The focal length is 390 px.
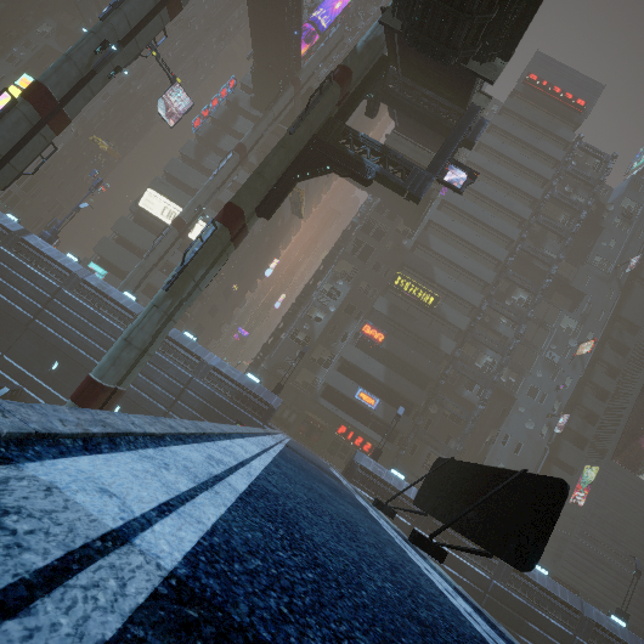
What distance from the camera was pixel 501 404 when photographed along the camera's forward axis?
4396 centimetres

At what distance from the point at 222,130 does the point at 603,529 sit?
193 feet

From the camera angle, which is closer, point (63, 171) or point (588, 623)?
point (588, 623)

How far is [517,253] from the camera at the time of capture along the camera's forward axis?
1708 inches

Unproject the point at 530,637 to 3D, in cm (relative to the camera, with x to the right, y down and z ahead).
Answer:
(1312, 1992, 2393)

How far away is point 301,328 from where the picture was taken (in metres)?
40.0

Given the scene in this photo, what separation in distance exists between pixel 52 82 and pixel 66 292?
15.0 meters

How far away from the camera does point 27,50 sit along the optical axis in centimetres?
5128

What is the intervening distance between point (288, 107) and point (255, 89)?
8.31 metres

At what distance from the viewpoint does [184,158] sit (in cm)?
4651

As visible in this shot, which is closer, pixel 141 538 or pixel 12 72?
pixel 141 538

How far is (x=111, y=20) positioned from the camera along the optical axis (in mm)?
19001

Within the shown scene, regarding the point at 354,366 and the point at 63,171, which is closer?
the point at 354,366

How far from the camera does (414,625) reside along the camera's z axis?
2617 mm

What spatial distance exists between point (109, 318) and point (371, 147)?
2166 cm

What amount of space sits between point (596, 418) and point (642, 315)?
45.3 feet

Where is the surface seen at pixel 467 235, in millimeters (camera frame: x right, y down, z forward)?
(15519, -9203, 42520)

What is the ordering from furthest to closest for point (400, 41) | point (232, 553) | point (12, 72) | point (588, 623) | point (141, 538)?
point (12, 72) → point (588, 623) → point (400, 41) → point (232, 553) → point (141, 538)

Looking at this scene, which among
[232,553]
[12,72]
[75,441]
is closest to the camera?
[232,553]

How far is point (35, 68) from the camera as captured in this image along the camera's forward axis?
5221 cm

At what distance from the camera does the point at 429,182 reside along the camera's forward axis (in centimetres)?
1910

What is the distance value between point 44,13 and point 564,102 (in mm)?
67642

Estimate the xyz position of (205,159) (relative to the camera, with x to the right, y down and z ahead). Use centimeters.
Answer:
(-1341, -1857, 4539)
